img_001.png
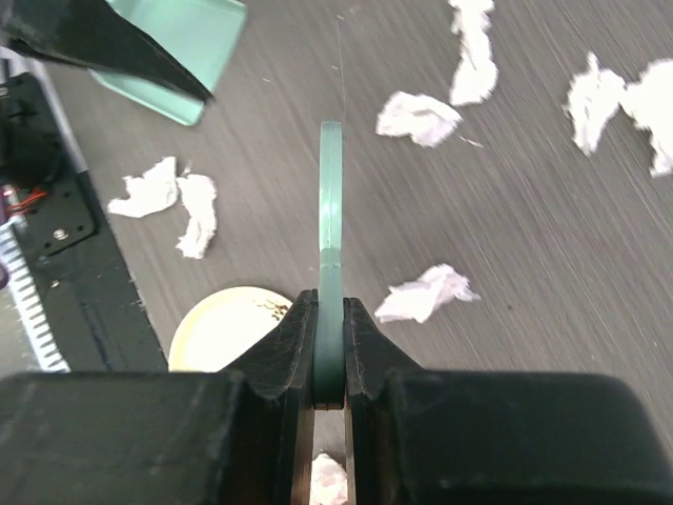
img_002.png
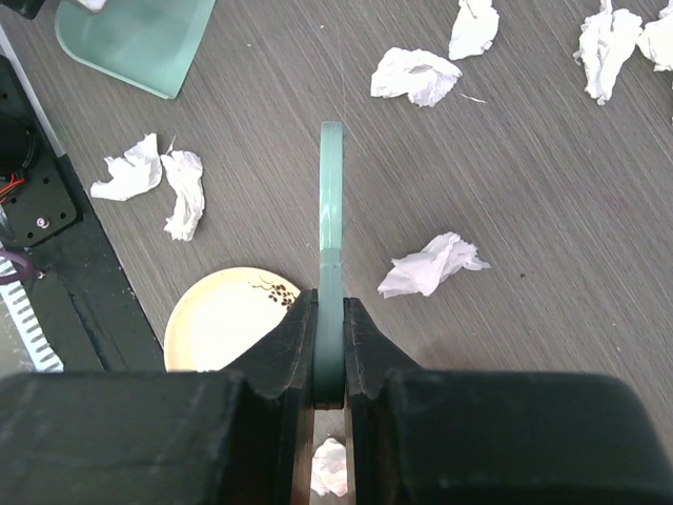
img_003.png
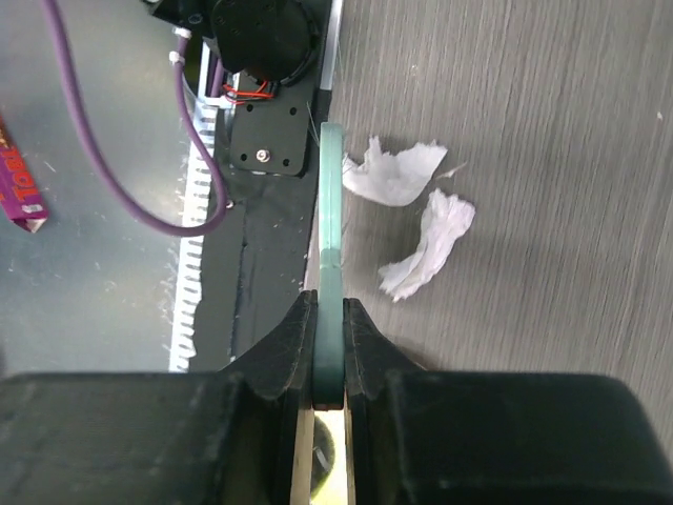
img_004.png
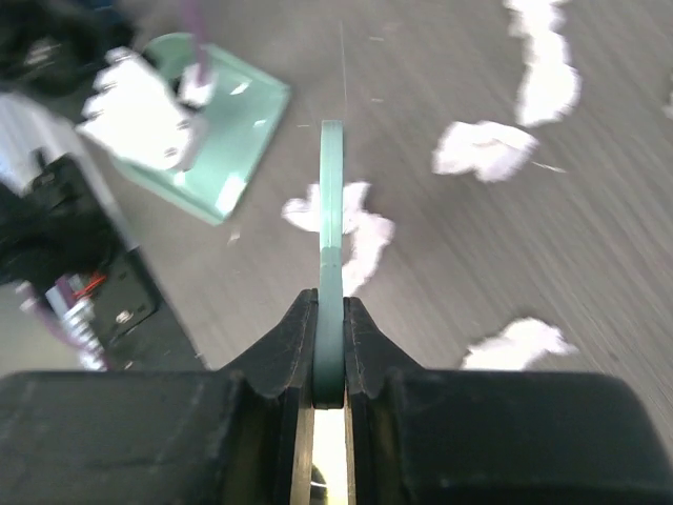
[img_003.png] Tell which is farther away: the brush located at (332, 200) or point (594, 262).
point (594, 262)
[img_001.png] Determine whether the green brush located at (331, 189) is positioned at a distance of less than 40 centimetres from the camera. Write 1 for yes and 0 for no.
1
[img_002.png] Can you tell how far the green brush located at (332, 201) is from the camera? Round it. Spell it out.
seventeen centimetres
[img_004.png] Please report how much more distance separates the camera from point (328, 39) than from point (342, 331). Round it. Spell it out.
twenty-seven centimetres
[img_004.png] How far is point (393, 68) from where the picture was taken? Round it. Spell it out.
thirty-seven centimetres
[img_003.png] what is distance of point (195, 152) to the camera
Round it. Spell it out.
thirty-seven centimetres
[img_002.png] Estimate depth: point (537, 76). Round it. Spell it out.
thirty-seven centimetres
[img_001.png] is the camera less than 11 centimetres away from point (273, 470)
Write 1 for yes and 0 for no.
1
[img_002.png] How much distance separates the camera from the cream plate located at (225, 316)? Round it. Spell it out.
thirty-nine centimetres
